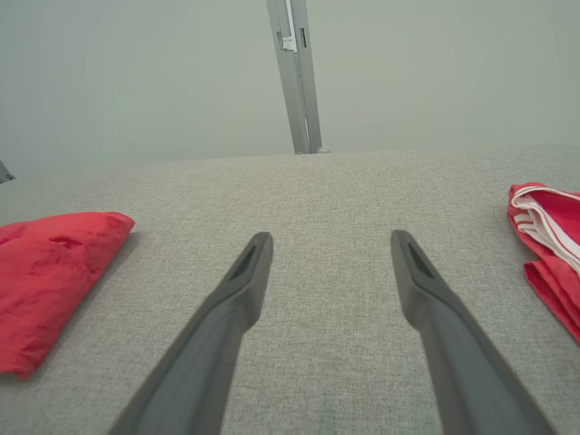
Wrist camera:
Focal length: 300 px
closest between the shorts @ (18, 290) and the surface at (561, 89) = The shorts @ (18, 290).
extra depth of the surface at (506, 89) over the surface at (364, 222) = 0.30 metres.
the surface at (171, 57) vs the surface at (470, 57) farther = The surface at (171, 57).
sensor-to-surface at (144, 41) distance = 0.67 metres.
